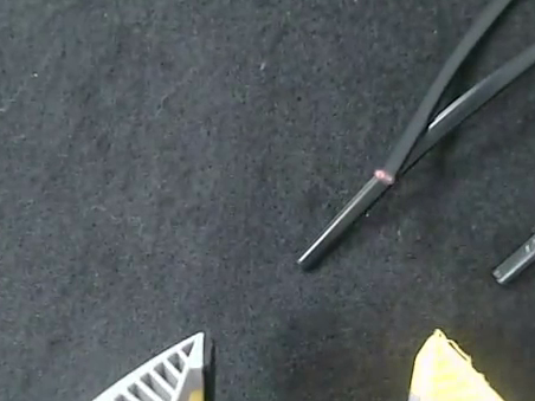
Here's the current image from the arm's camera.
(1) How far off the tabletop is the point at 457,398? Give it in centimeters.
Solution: 3.3cm
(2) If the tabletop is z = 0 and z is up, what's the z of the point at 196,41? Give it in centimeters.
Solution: 0.0cm
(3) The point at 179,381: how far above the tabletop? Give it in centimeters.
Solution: 4.0cm
